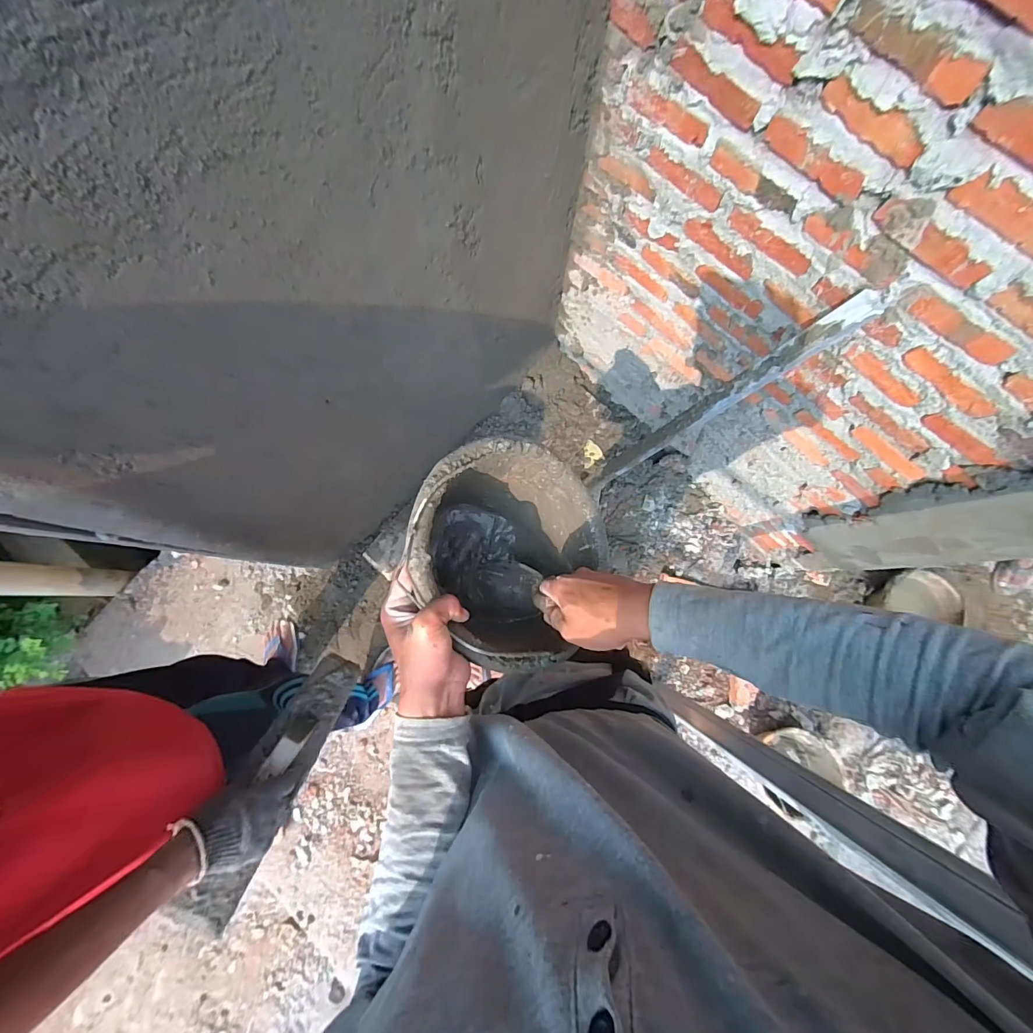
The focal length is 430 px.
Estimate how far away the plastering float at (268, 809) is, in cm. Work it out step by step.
Edges: (336, 654), (184, 913)
Physical size ≈ 49.1 cm
Apparent size = √((336 - 184)² + (913 - 654)²) = 300 px
Depth = focal length · physical size / apparent size = 430 · 49.1 / 300 = 70.4 cm
